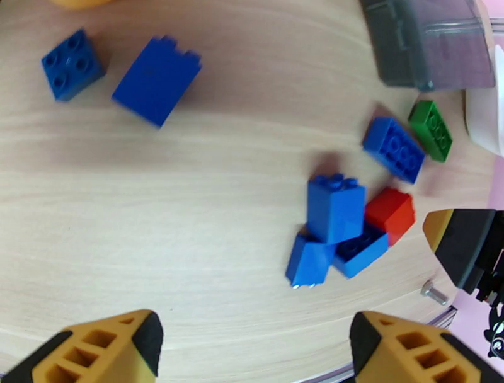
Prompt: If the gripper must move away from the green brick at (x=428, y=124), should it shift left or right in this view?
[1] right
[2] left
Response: [2] left

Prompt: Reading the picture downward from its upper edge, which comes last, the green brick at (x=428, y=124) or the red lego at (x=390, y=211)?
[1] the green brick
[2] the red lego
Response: [2] the red lego

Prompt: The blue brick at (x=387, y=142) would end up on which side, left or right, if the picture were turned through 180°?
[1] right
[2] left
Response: [2] left

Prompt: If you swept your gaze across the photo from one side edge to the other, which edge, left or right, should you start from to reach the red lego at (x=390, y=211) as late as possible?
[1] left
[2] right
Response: [1] left

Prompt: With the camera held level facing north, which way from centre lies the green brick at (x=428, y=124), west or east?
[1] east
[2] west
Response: [1] east

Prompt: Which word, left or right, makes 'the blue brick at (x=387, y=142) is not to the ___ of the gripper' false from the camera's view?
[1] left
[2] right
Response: [2] right

